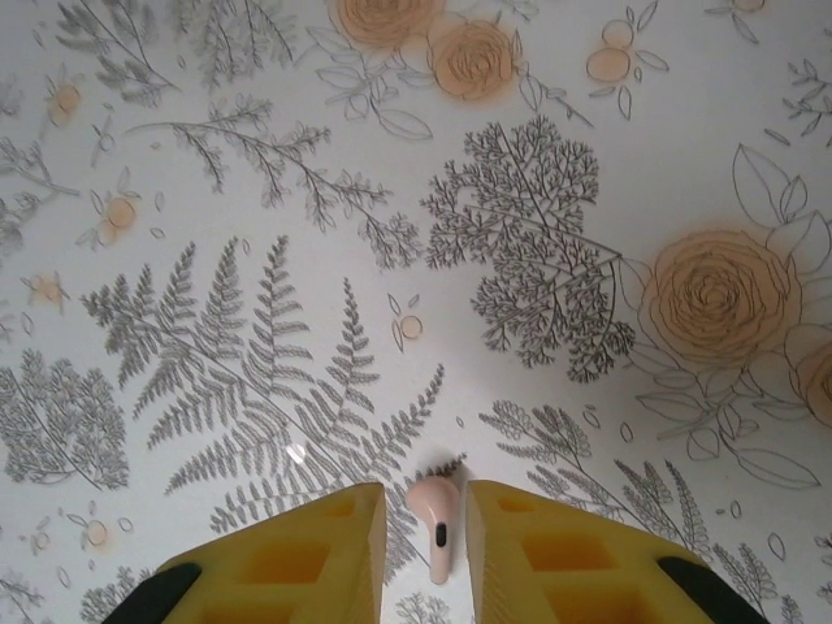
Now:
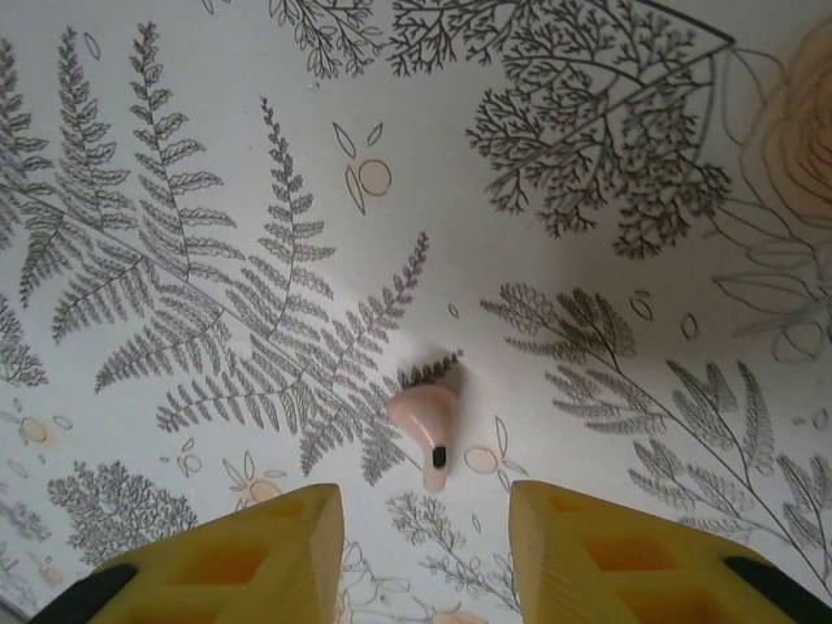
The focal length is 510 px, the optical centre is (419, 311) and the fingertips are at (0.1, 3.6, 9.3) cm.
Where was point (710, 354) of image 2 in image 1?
[644, 454]
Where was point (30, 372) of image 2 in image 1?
[116, 475]
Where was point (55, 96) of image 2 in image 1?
[212, 273]
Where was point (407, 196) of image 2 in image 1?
[432, 340]
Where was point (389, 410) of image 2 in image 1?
[406, 501]
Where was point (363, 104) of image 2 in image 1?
[408, 283]
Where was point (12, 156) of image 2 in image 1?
[169, 309]
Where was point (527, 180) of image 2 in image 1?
[508, 330]
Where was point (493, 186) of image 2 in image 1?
[487, 334]
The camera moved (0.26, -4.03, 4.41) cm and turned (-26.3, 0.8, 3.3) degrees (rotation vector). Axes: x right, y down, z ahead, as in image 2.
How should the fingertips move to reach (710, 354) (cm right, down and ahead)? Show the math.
Same point in image 1: (644, 454)
Lens distortion: small
Corrected for the turn = (644, 454) rotated by (26.3, -0.8, -3.3) degrees = (633, 202)
Shift in y = 202 − 354 = -152 px
Pixels from centre = 202 − 311 = -109 px
Depth = (focal length × move down − pixels from centre × move ahead) ÷ shift = (510 × (-4.03) − (-109) × 4.41) ÷ (-152) = (-2055.3 − (-480.69)) ÷ (-152) = -1574.61 ÷ (-152) = 10.4 cm
Right of the camera = (x − centre x) × depth ÷ focal length = (710 − 419) × 10.4 ÷ 510 = 5.9 cm
Down from the camera = (y − centre y) × depth ÷ focal length = (354 − 311) × 10.4 ÷ 510 = 0.9 cm
Offset = (right, down, depth) − fingertips = (5.9, 0.9, 10.4) − (0.1, 3.6, 9.3) = (5.8, -2.7, 1.1) cm
Would the fingertips close on that exact spot? no
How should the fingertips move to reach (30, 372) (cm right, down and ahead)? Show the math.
Same point in image 1: (116, 475)
Lens distortion: small
Corrected for the turn = (116, 475) rotated by (26.3, -0.8, -3.3) degrees = (123, 252)
Shift in y = 252 − 372 = -120 px
Pixels from centre = 252 − 311 = -59 px
Depth = (focal length × move down − pixels from centre × move ahead) ÷ shift = (510 × (-4.03) − (-59) × 4.41) ÷ (-120) = (-2055.3 − (-260.19)) ÷ (-120) = -1795.11 ÷ (-120) = 15.0 cm
Right of the camera ≈ -11.6 cm
Down from the camera ≈ 1.8 cm
Offset = (right, down, depth) − fingertips = (-11.6, 1.8, 15.0) − (0.1, 3.6, 9.3) = (-11.7, -1.8, 5.7) cm
Would the fingertips close on that exact spot? no
